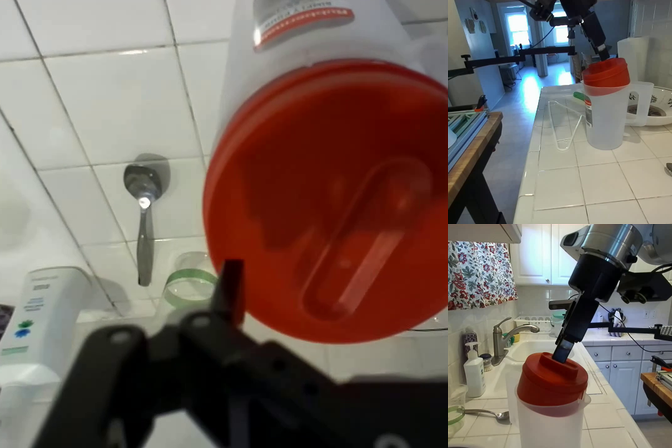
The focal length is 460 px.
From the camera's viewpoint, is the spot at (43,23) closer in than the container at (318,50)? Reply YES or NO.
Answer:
NO
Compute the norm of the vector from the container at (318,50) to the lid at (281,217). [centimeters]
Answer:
~7 cm
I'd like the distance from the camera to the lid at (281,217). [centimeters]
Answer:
~17 cm
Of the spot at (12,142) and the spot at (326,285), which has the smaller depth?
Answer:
the spot at (326,285)
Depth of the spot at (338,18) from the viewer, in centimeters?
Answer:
~19 cm
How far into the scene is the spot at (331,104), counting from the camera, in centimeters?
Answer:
~15 cm
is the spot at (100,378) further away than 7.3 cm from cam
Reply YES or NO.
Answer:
YES
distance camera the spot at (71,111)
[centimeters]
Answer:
~43 cm
